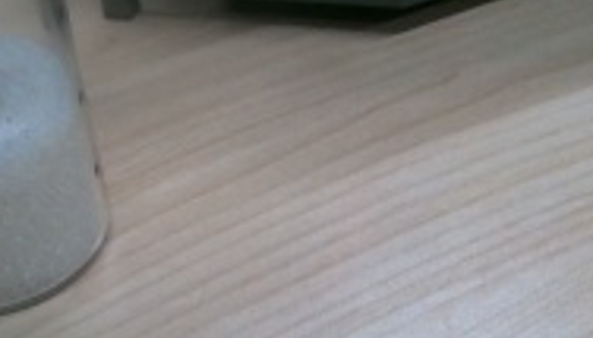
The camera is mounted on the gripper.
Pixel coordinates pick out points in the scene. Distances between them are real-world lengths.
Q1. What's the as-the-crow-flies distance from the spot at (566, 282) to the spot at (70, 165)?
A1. 87 millimetres

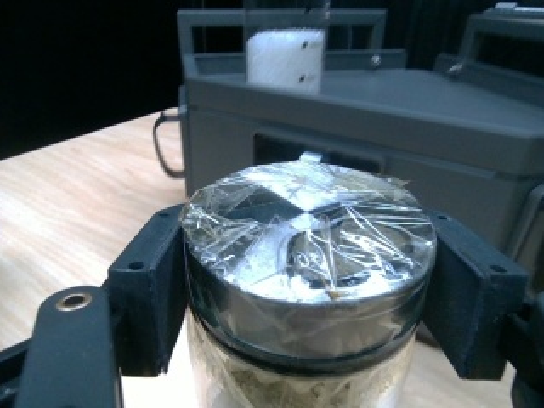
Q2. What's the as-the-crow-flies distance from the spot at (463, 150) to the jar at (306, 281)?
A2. 126 millimetres

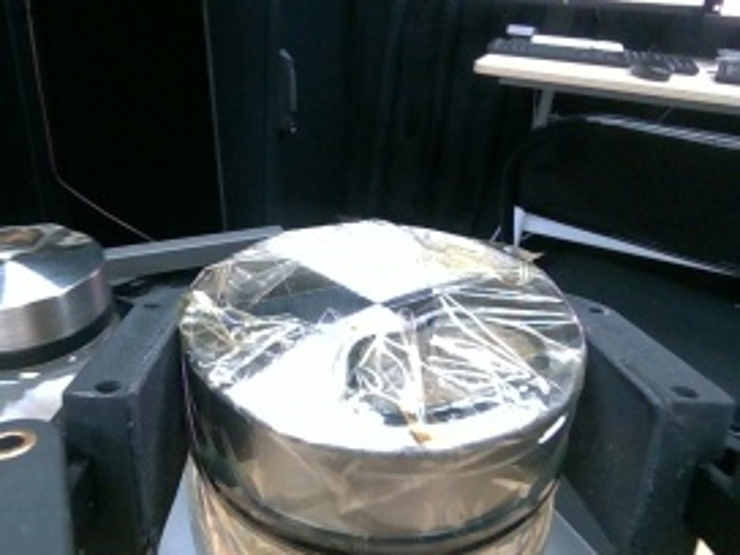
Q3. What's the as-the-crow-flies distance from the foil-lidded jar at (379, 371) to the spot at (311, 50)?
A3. 1898 millimetres

